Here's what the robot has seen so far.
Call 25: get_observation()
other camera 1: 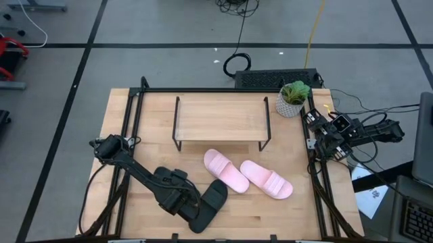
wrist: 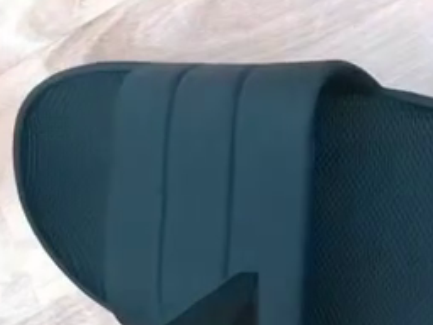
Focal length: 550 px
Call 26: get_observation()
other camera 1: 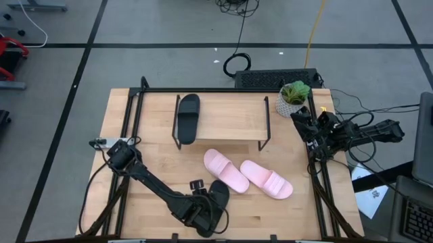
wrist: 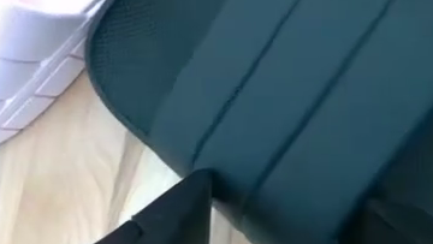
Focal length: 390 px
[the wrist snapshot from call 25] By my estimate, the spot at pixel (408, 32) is 18 cm from the camera.
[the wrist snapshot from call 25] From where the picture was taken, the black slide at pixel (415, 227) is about 17 cm away.
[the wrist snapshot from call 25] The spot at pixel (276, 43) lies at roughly 20 cm from the camera.
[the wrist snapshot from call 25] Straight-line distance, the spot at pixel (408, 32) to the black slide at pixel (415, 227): 6 cm.
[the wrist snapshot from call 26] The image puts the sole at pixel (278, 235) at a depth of 10 cm.
